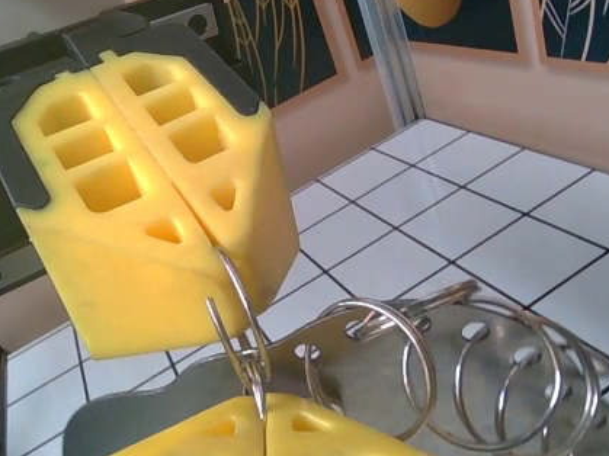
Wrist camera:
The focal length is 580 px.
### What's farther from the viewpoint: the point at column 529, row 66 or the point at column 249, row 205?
the point at column 529, row 66

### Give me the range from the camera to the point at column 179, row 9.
0.158 m

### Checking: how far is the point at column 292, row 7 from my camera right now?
0.816 m

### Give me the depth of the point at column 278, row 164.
0.112 m

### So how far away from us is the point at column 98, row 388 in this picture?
0.628 m

